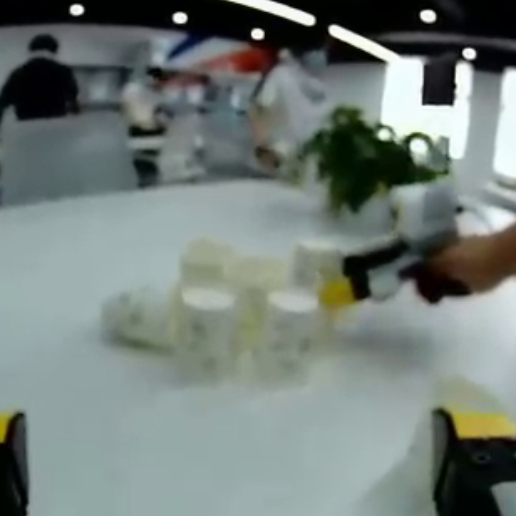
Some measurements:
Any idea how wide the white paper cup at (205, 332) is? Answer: 53 millimeters
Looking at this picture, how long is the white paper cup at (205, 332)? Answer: 89 millimeters
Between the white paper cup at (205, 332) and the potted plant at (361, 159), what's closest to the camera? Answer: the white paper cup
